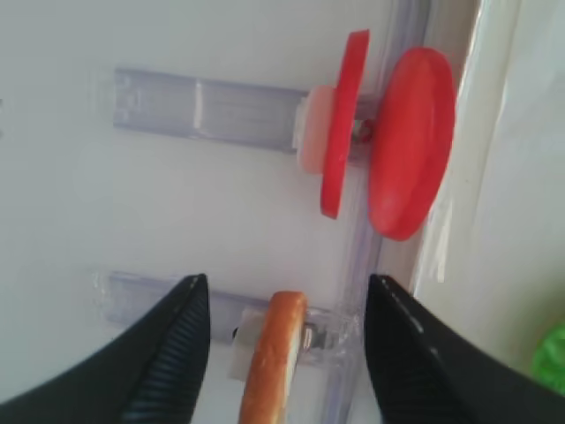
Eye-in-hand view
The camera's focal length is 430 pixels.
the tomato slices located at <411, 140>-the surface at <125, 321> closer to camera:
the tomato slices located at <411, 140>
